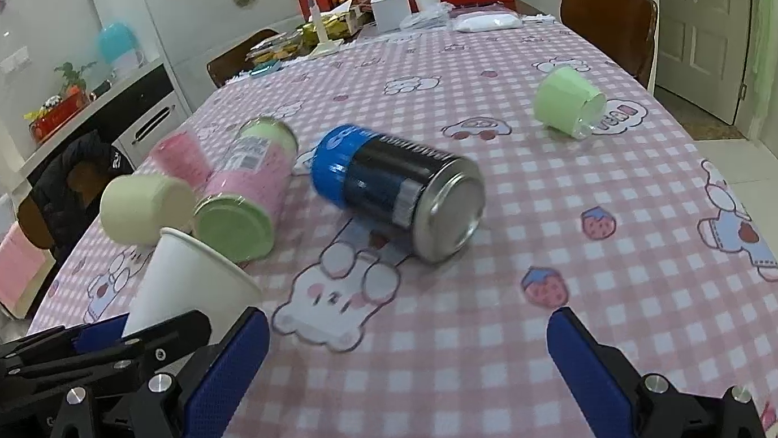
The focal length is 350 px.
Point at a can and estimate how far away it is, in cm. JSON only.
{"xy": [415, 188], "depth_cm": 18.4}
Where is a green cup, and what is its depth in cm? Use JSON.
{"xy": [570, 103], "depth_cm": 26.2}
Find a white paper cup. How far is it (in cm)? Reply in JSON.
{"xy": [186, 274], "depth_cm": 14.6}
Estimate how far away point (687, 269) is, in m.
0.167
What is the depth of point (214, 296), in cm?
15.3
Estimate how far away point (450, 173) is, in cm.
18.6
